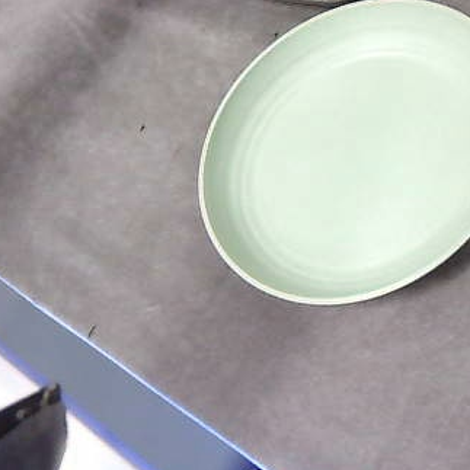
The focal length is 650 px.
| TCP advance needed to reach the plate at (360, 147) | 28.7 cm |
| the plate left/right from fingers | right 3.9 cm |
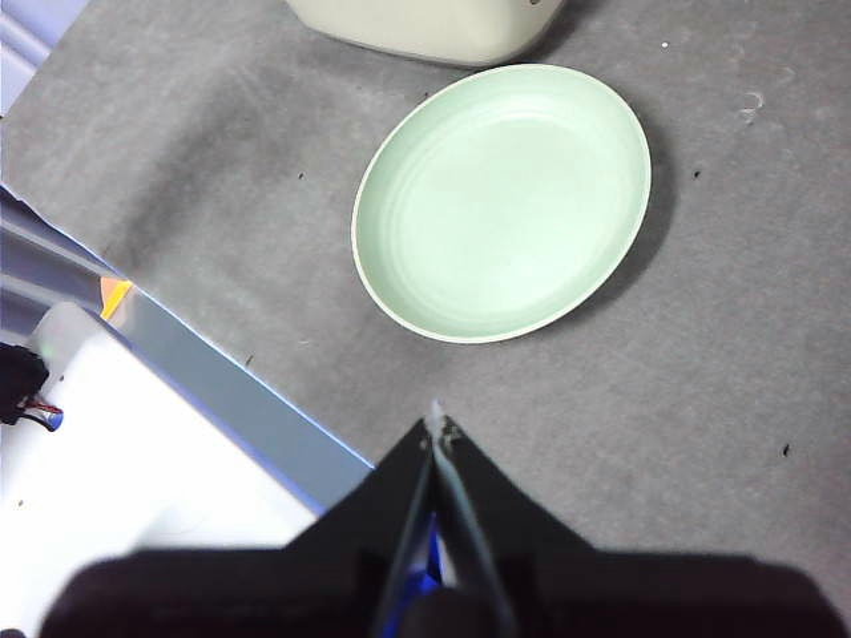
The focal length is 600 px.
| TCP advance needed to reach the plate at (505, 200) | 28.4 cm |
| the plate left/right from fingers | right 4.7 cm |
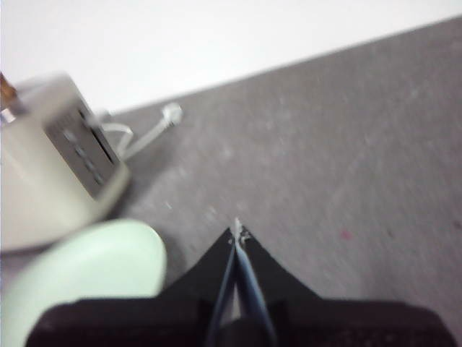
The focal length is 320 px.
| TCP advance needed to reach the plate at (79, 278) | 18.6 cm |
| the plate at (79, 278) left/right from fingers | left 17.7 cm |
